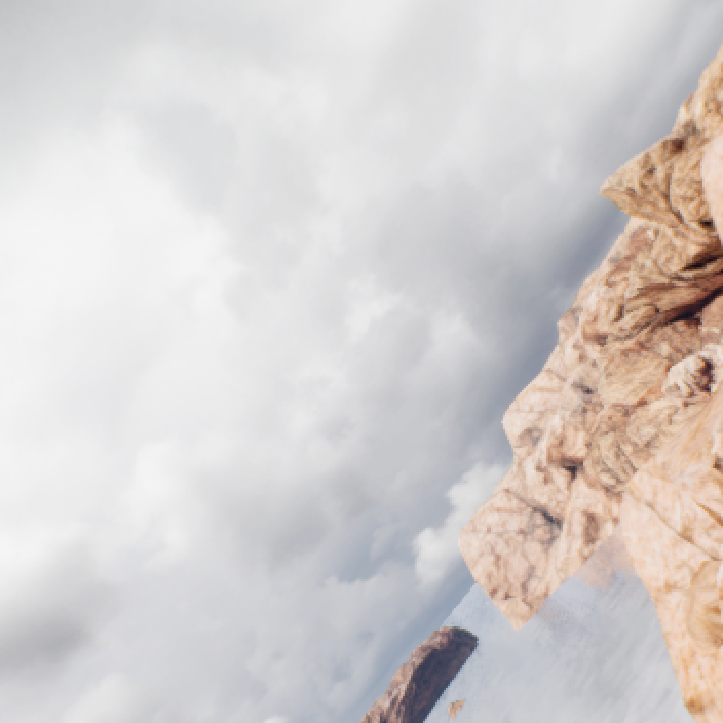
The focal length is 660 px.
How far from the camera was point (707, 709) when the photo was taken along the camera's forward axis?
36313mm

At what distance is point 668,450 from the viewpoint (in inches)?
1367

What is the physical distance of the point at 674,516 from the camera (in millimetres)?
36169

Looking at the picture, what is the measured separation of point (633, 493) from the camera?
131 feet

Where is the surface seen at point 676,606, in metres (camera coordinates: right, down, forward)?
(19.41, 15.17, 37.56)

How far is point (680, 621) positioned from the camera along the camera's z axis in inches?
1469

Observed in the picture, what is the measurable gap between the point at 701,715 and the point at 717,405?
20.0 meters

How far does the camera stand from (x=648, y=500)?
38.5 meters

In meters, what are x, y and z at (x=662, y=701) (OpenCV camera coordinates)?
(30.40, 34.30, 60.51)

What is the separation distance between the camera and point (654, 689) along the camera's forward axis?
64.3 m

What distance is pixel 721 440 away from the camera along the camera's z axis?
1139 inches

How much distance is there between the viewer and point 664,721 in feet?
187

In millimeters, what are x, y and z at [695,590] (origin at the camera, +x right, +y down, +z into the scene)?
(18958, 13078, 34736)
